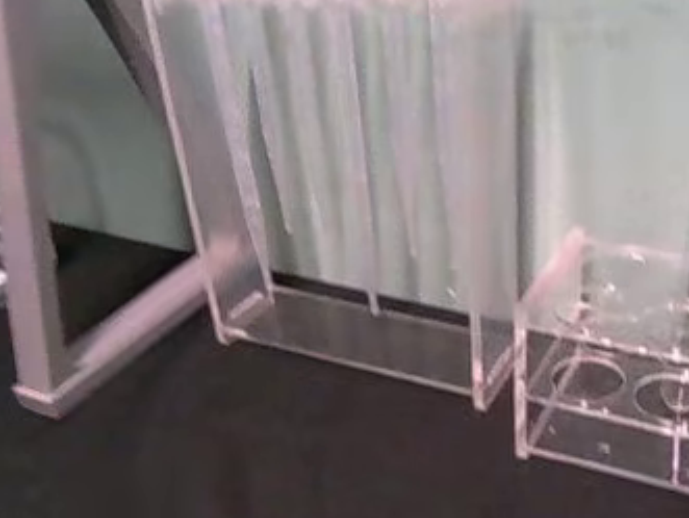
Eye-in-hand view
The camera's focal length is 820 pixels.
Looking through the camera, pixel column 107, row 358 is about 42 centimetres away.
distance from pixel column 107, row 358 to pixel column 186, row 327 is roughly 5 centimetres
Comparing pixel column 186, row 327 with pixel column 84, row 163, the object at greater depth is pixel column 84, row 163.
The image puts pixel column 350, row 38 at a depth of 36 centimetres.
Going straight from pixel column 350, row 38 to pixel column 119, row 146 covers 22 centimetres.
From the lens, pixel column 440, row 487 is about 33 centimetres away.
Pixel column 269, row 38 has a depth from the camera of 39 centimetres.
